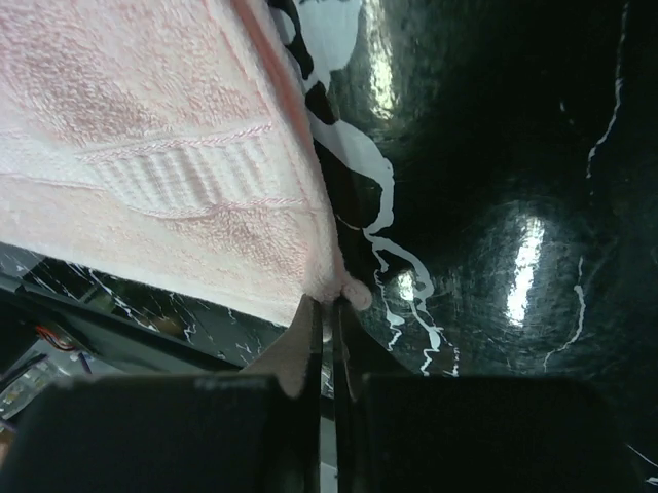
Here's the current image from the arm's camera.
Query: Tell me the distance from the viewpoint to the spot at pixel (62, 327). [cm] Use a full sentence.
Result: The distance between the lens and the spot at pixel (62, 327) is 41.5 cm.
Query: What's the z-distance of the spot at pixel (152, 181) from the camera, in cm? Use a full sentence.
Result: The depth of the spot at pixel (152, 181) is 13.8 cm.
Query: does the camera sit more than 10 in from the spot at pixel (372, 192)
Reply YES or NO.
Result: NO
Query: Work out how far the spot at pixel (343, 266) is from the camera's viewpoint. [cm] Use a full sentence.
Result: Relative to the camera, the spot at pixel (343, 266) sits at a depth of 13.1 cm.
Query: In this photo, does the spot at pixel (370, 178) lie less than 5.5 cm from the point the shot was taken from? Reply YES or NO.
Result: NO
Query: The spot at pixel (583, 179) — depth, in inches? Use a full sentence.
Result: In this image, the depth of the spot at pixel (583, 179) is roughly 3.1 in.
